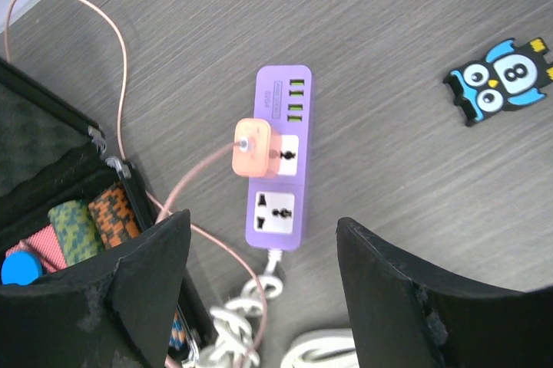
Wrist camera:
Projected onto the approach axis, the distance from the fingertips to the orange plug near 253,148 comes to 0.095 m.
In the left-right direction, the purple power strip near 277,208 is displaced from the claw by 0.010 m to the right.
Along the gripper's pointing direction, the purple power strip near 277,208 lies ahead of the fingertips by 0.082 m.
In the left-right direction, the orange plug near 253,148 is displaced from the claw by 0.009 m to the left.
